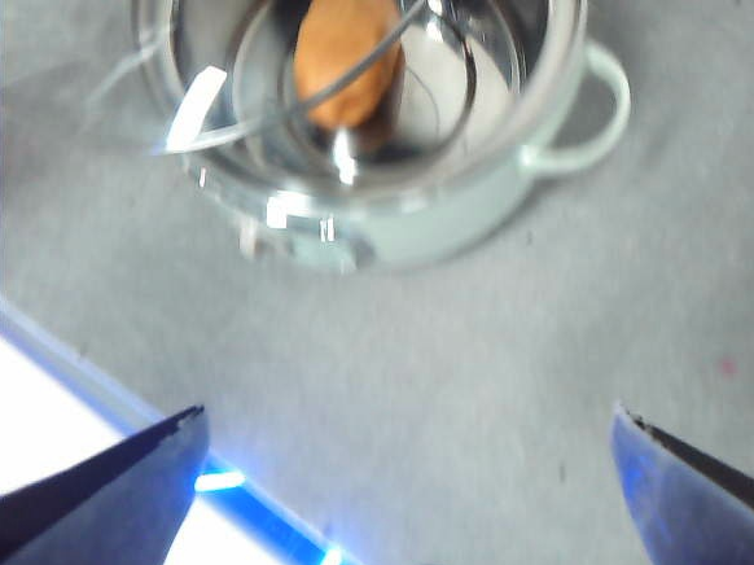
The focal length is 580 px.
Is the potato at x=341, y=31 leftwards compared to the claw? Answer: Yes.
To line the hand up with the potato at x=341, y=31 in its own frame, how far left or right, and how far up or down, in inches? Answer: 1.8 in to the left; 3.9 in up.
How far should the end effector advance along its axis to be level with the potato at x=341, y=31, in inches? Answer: 10.2 in.
